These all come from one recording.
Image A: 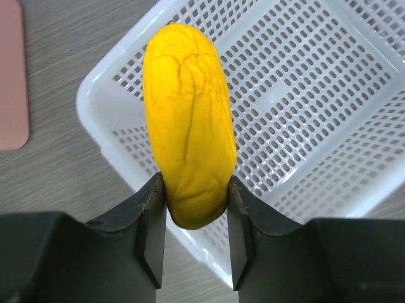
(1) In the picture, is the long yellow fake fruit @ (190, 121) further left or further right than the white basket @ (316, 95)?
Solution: Left.
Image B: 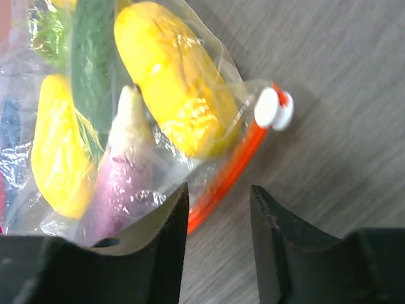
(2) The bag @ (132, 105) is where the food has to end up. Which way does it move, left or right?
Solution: Left.
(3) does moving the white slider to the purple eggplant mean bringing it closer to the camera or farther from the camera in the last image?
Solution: Farther.
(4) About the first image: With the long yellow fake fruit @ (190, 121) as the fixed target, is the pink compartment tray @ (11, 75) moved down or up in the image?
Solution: Down.
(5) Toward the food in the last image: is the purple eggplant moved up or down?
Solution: Up.
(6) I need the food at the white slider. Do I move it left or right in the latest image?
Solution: Right.
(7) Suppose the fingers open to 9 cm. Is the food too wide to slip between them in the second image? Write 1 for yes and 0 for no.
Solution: 0
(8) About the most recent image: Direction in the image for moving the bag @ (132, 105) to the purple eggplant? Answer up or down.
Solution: Down.
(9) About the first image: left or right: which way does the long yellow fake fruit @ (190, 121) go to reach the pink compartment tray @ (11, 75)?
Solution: Left.
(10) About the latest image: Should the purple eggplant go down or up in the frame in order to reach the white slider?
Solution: Up.
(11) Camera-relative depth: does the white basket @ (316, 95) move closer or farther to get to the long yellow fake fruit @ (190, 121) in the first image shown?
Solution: Closer.
